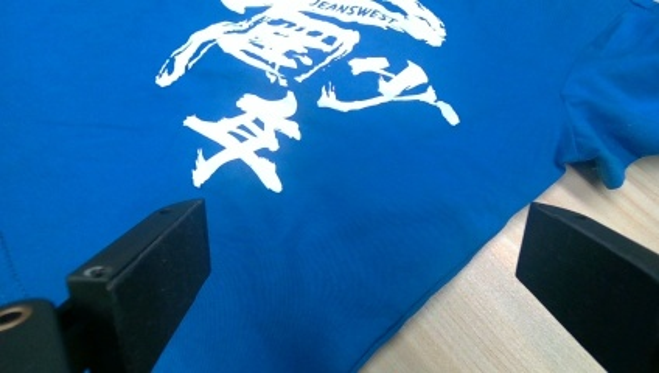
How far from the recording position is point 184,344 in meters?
0.127

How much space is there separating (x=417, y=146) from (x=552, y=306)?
0.101 metres

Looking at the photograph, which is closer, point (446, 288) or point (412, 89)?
point (446, 288)

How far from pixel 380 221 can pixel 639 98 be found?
17.0cm

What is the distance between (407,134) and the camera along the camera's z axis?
17.4 cm

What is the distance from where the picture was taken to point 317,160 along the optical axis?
0.540ft

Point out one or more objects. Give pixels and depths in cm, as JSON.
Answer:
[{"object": "lettering", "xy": [288, 108], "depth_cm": 17.8}]

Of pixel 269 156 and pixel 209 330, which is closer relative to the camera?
pixel 209 330

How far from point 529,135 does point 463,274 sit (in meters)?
0.084

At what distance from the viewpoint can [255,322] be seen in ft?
0.430

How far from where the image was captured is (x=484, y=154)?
0.555 ft

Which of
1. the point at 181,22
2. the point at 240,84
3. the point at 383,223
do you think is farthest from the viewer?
the point at 181,22

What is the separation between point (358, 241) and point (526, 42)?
16.8 cm

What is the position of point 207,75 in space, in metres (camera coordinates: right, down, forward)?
(-0.066, -0.061, 0.184)

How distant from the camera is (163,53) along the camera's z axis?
19.1cm

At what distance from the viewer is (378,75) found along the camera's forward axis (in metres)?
0.191

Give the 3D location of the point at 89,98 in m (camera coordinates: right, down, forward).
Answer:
(-0.126, -0.046, 0.176)

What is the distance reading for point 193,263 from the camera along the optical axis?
8.4 cm
